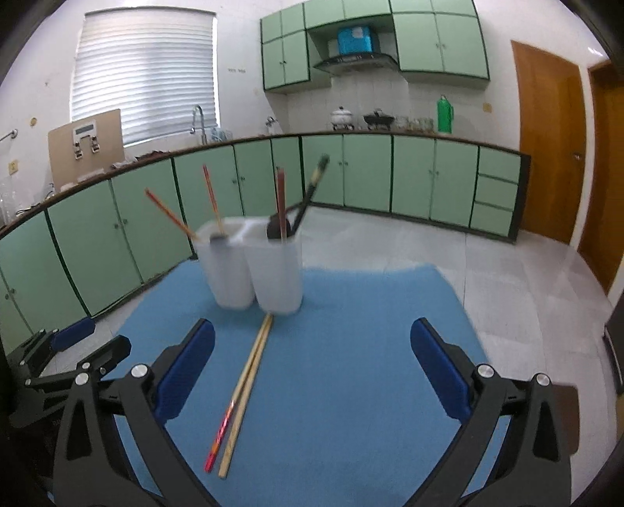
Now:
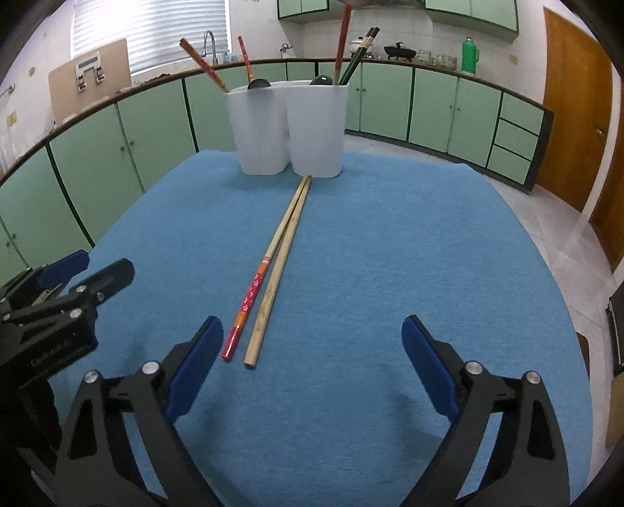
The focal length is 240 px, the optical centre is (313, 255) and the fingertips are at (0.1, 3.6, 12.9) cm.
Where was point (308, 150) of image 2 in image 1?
[269, 293]
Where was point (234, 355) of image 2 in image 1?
[212, 469]
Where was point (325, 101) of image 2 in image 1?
[277, 257]
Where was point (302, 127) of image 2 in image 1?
[261, 276]
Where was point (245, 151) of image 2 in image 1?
[216, 290]
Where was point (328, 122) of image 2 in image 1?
[283, 272]
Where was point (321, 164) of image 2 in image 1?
[281, 303]
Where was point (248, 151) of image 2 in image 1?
[218, 291]
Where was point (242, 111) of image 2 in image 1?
[209, 258]
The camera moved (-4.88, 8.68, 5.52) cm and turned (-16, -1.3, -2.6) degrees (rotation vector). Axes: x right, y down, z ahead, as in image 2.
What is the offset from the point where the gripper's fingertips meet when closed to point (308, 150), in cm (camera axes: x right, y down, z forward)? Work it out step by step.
Match in image 1: (269, 293)
Lens distortion: too large to triangulate
Depth by eye ≈ 27.4 cm
Right of the camera ≈ -0.6 cm
Down from the camera ≈ -12.8 cm
Offset = (right, down, depth) - fingertips = (-0.6, -12.8, 27.4) - (0.1, 3.6, 12.9) = (-0.7, -16.4, 14.5) cm
Between the fingers? no
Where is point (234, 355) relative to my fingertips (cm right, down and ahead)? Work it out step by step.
Match in image 1: (212, 469)
Lens distortion: too large to triangulate
Depth by eye ≈ 13.6 cm
Right of the camera ≈ -5.0 cm
Down from the camera ≈ 6.3 cm
Offset = (right, down, depth) - fingertips = (-5.0, 6.3, 13.6) - (0.1, 3.6, 12.9) = (-5.1, 2.7, 0.7) cm
Between the fingers? no
